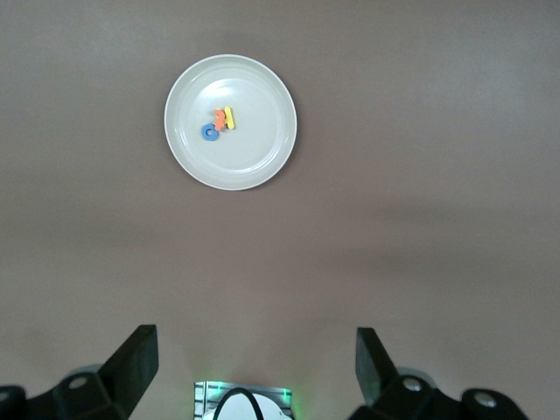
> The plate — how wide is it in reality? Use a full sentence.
The real width of the plate is roughly 8 inches.
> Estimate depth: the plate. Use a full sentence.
The plate sits 21 inches from the camera.
